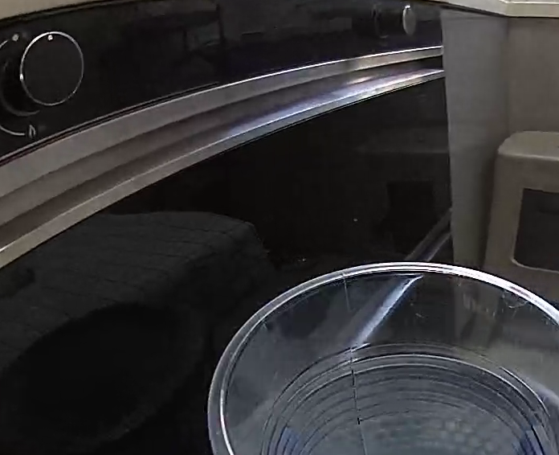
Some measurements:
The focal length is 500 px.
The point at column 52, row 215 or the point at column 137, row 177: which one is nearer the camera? the point at column 52, row 215
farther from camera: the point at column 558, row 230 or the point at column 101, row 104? the point at column 558, row 230
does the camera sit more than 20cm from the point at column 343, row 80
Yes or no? yes
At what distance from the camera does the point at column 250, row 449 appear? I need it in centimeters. 9.0cm
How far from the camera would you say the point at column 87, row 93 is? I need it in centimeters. 28.2cm
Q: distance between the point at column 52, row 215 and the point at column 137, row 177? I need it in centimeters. 6.6cm
